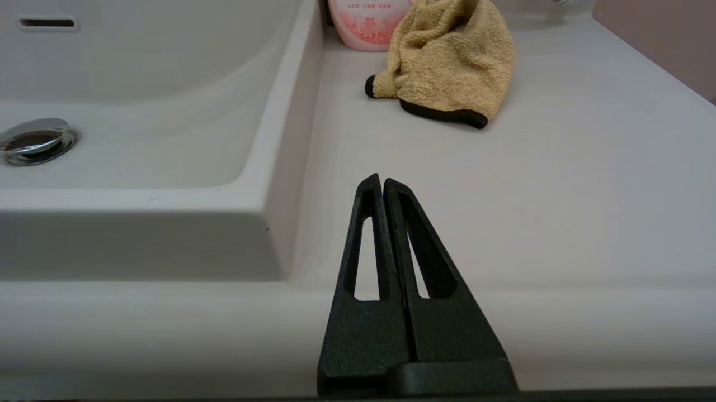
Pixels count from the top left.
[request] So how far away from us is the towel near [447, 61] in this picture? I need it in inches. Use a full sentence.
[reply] The camera is separated from the towel near [447, 61] by 12.7 inches.
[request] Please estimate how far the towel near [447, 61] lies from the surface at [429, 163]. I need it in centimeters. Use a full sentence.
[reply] The towel near [447, 61] and the surface at [429, 163] sit about 11.4 centimeters from each other.
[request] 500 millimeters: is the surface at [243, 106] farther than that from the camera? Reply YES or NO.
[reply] NO
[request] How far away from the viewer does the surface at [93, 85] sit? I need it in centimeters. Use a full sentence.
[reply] In camera coordinates, the surface at [93, 85] has a depth of 42.8 centimeters.
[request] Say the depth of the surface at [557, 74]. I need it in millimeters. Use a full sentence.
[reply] Looking through the camera, the surface at [557, 74] is about 371 millimeters away.
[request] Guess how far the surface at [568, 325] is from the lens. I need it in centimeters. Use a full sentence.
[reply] The estimated depth of the surface at [568, 325] from the camera is 18.0 centimeters.
